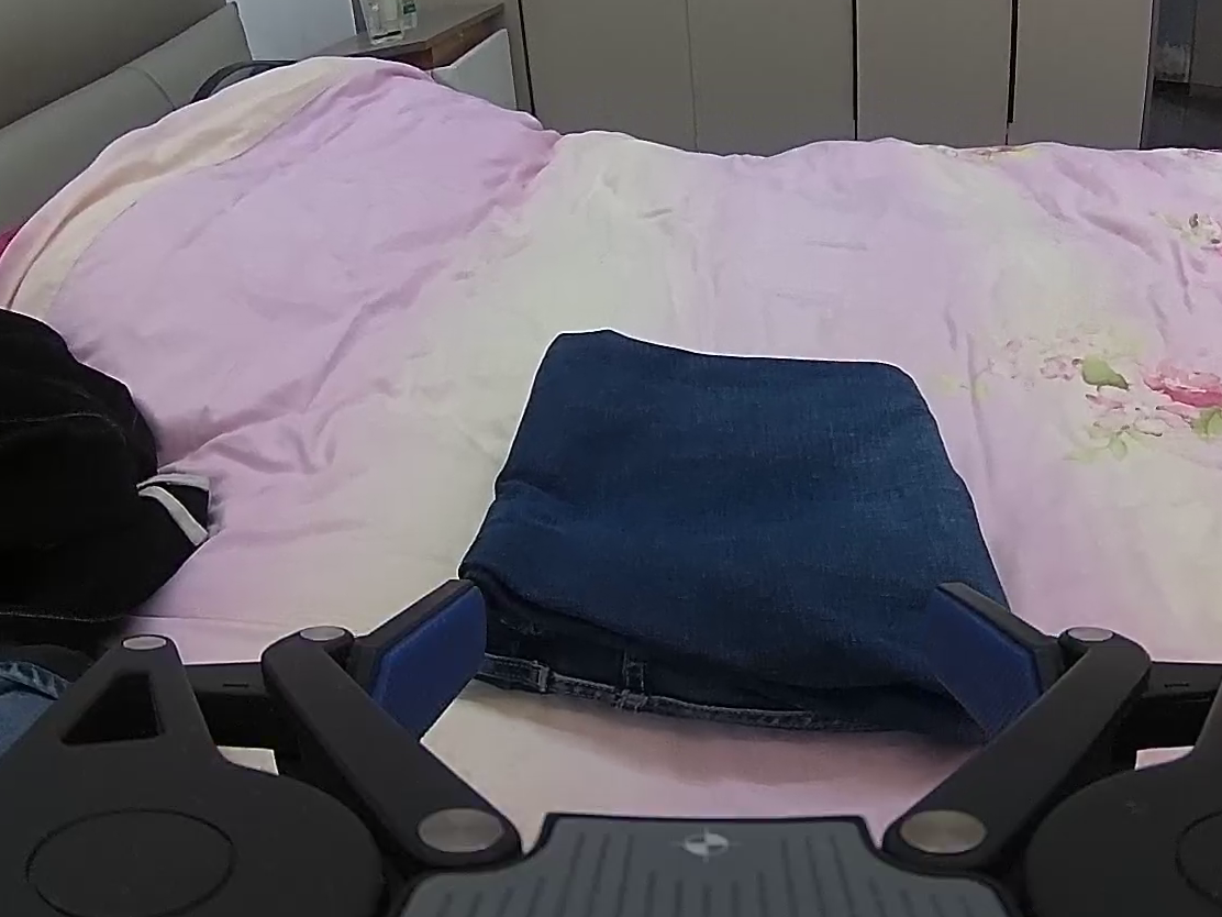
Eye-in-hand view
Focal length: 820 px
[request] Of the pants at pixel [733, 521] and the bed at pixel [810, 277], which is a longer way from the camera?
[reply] bed
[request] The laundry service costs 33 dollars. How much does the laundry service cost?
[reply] The laundry service costs 33 dollars.
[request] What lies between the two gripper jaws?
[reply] Folded dark blue jeans
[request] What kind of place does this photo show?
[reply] It shows a bedroom, with a bed in front of a row of cabinets.
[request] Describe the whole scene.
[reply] A two-jawed gripper reaches over a bed with a pink and cream floral cover, with a folded pair of dark blue jeans between its jaws. A black garment with a white trim or cord lies at the left, with some lighter blue denim just below it. In the background are a small bedside table and tall beige cabinet doors.
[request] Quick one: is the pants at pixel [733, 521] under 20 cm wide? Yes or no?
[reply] no
